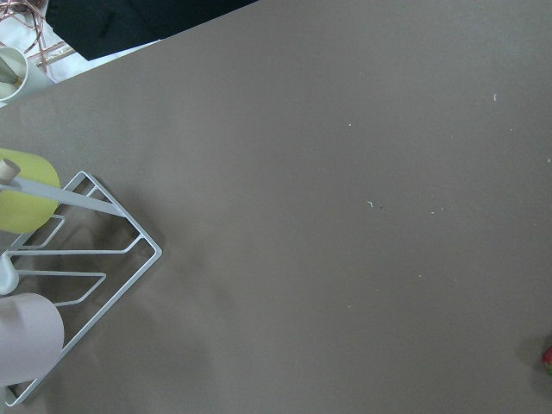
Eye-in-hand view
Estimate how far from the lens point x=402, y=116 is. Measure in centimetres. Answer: 41.8 centimetres
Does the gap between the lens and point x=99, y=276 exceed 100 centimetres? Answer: No
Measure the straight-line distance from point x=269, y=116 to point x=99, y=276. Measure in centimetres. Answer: 25.6 centimetres
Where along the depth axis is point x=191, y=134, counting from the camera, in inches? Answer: 17.7 inches
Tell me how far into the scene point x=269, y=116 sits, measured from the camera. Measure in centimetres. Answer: 44.0 centimetres
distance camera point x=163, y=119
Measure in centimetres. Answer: 45.8 centimetres
